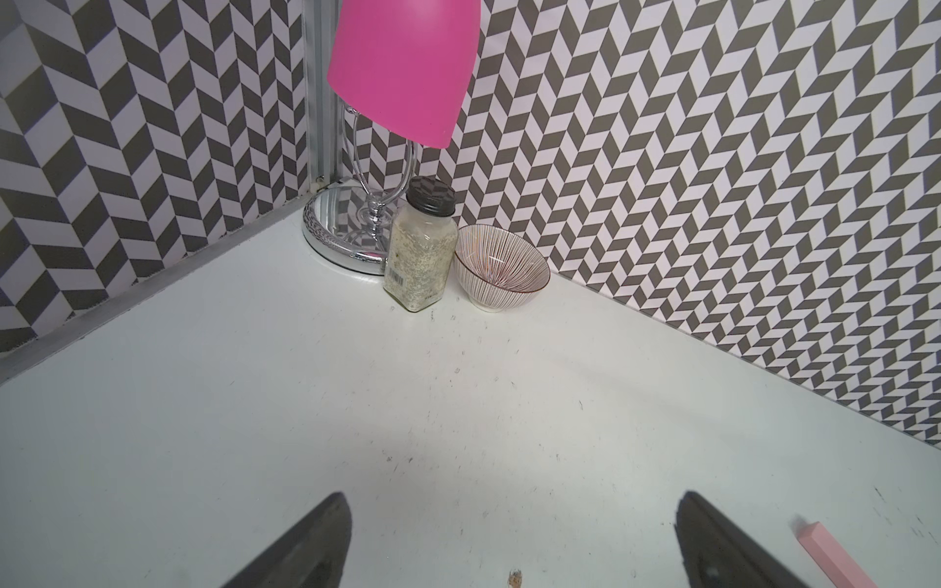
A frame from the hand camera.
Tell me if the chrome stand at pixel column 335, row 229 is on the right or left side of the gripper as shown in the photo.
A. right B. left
B
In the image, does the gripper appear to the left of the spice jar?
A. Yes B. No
B
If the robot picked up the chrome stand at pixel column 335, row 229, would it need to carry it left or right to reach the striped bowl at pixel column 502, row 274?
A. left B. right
B
